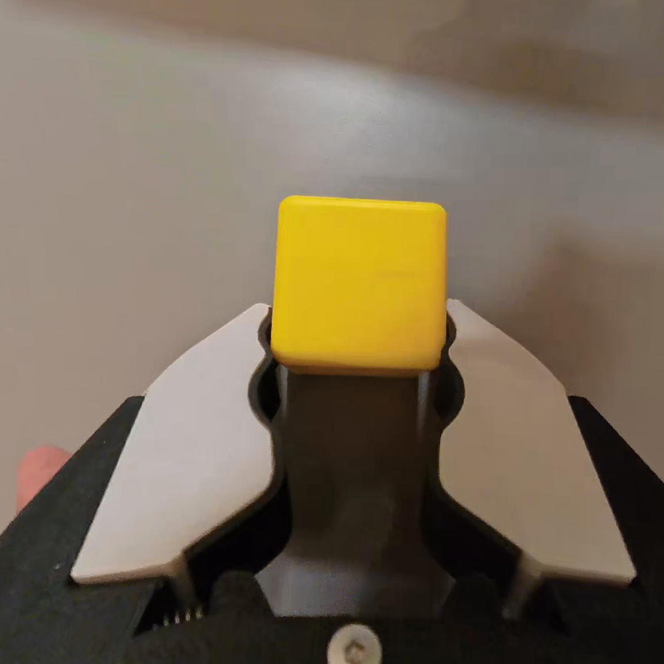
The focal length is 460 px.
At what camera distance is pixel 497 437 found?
80 millimetres

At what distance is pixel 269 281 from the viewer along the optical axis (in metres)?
0.15

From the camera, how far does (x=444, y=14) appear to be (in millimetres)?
179

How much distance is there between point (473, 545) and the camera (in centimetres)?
6.6

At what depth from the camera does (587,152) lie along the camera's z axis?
16.4 centimetres

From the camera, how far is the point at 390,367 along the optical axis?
0.353 feet

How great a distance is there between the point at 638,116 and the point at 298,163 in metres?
0.13

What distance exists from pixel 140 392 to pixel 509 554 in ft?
0.39

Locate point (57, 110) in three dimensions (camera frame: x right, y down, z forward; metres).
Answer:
(-0.094, -0.077, 0.171)

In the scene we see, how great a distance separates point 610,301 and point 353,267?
0.10 metres

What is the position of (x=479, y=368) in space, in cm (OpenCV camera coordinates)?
(3.2, 0.8, 9.7)

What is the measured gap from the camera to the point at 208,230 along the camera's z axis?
160mm

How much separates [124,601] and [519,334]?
13.1cm

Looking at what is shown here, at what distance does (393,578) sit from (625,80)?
0.646 feet

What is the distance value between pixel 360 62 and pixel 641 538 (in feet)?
0.57

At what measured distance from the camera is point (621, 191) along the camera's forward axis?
0.16m

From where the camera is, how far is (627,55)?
173mm

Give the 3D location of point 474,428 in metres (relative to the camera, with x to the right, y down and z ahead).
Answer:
(0.026, 0.018, 0.082)
